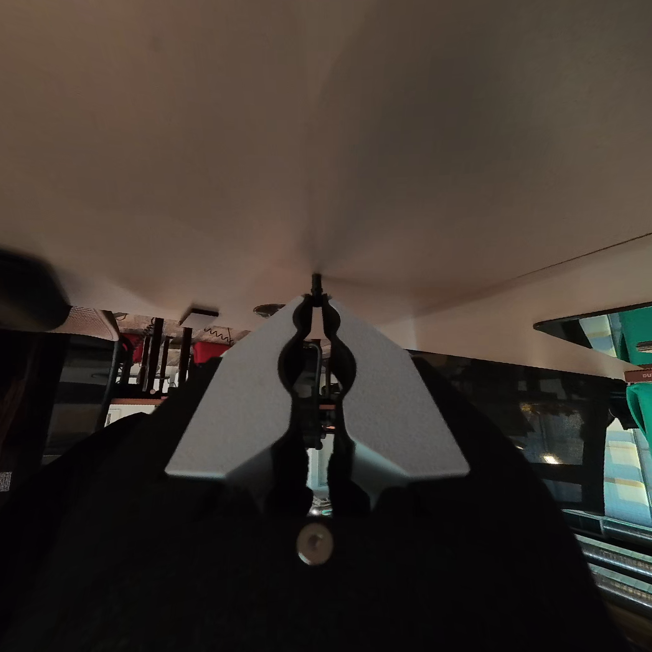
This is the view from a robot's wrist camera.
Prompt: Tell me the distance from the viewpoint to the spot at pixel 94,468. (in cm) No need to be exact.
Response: 29

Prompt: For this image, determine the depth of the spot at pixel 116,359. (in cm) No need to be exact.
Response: 159

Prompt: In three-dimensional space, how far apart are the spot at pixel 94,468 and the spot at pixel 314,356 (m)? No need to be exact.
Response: 1.70

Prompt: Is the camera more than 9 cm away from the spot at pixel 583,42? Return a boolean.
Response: False

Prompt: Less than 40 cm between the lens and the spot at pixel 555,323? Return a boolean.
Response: True

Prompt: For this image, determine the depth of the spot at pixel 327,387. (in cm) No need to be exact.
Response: 284

